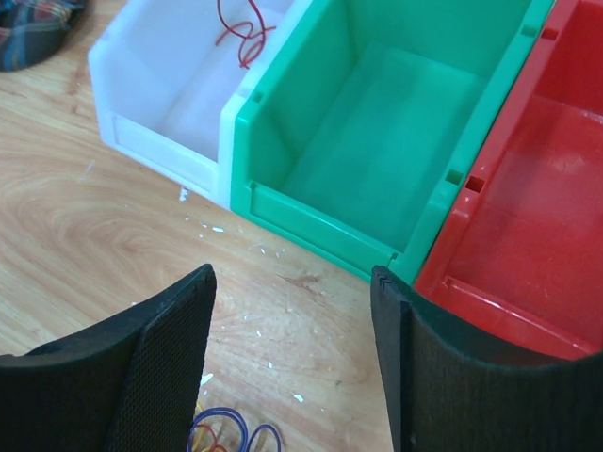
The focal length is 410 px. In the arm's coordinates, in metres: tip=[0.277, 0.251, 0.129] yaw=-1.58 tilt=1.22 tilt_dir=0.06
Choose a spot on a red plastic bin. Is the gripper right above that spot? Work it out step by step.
Red plastic bin: at (593, 188)
Where the gripper would land: (336, 316)
Gap right in the image ~ 0.160 m
Gap up in the image ~ 0.072 m
Image right, in the arm's axes = (cos(yaw), sin(yaw)) = (cos(-1.58), sin(-1.58)) = (-0.009, -1.000)
Image up, in the arm's axes = (-sin(yaw), cos(yaw)) = (1.000, -0.009)
Move = gap right * image right + gap up * image up = 0.160 * (-0.009, -1.000) + 0.072 * (1.000, -0.009) = (0.071, -0.161) m
Target = tip + move = (0.277, 0.251) + (0.071, -0.161) = (0.348, 0.090) m
Distance to move = sqrt(0.071**2 + (-0.161)**2) = 0.176 m
Lined up (within 0.02 m)? 0.176 >= 0.02, so no
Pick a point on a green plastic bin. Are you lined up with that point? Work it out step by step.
Green plastic bin: at (366, 141)
Where the gripper would land: (336, 316)
Gap right in the image ~ 0.025 m
Gap up in the image ~ 0.120 m
Image right, in the arm's axes = (cos(yaw), sin(yaw)) = (cos(-1.58), sin(-1.58)) = (-0.009, -1.000)
Image up, in the arm's axes = (-sin(yaw), cos(yaw)) = (1.000, -0.009)
Move = gap right * image right + gap up * image up = 0.025 * (-0.009, -1.000) + 0.120 * (1.000, -0.009) = (0.120, -0.026) m
Target = tip + move = (0.277, 0.251) + (0.120, -0.026) = (0.397, 0.225) m
Distance to move = sqrt(0.120**2 + (-0.026)**2) = 0.123 m
Lined up (within 0.02 m)? 0.123 >= 0.02, so no
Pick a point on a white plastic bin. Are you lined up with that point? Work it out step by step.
White plastic bin: at (169, 104)
Where the gripper would land: (336, 316)
Gap right in the image ~ -0.130 m
Gap up in the image ~ 0.169 m
Image right, in the arm's axes = (cos(yaw), sin(yaw)) = (cos(-1.58), sin(-1.58)) = (-0.009, -1.000)
Image up, in the arm's axes = (-sin(yaw), cos(yaw)) = (1.000, -0.009)
Move = gap right * image right + gap up * image up = -0.130 * (-0.009, -1.000) + 0.169 * (1.000, -0.009) = (0.170, 0.128) m
Target = tip + move = (0.277, 0.251) + (0.170, 0.128) = (0.447, 0.379) m
Distance to move = sqrt(0.170**2 + 0.128**2) = 0.213 m
Lined up (within 0.02 m)? 0.213 >= 0.02, so no
